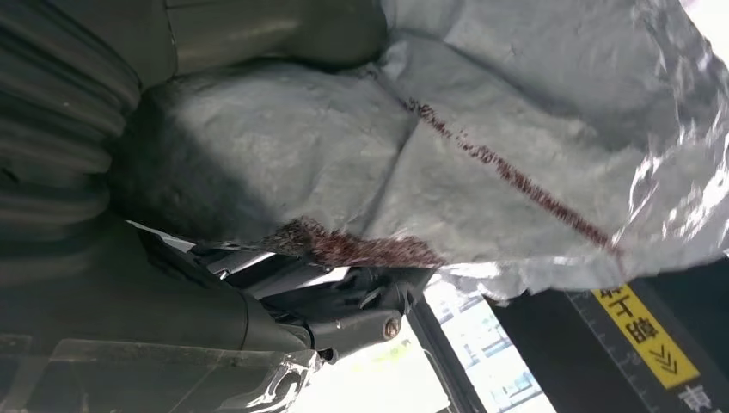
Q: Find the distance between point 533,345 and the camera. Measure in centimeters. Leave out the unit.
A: 34.8
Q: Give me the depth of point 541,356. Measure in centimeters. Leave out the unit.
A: 34.2
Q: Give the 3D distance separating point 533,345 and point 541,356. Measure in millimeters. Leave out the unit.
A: 11
